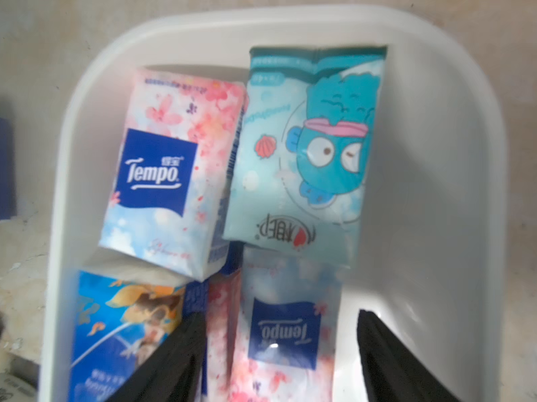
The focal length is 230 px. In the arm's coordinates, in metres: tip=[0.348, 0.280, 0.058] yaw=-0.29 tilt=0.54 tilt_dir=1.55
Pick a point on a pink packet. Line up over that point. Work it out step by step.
Pink packet: at (285, 334)
Going straight down, the gripper lands at: (276, 312)
Error right in the image ≈ 0.005 m
Error up in the image ≈ -0.009 m
Image right, in the arm's axes = (cos(yaw), sin(yaw)) = (cos(-0.29), sin(-0.29)) = (0.958, -0.286)
Image up, in the arm's axes = (-sin(yaw), cos(yaw)) = (0.286, 0.958)
Move = error right · image right + error up · image up = 0.005 · (0.958, -0.286) + (-0.009) · (0.286, 0.958) = (0.002, -0.010) m
Goal = tip + move = (0.348, 0.280) + (0.002, -0.010) = (0.350, 0.270) m
Distance to move = √(0.002² + (-0.010)²) = 0.010 m
Lined up already (within 0.02 m)? 0.010 < 0.02, so yes
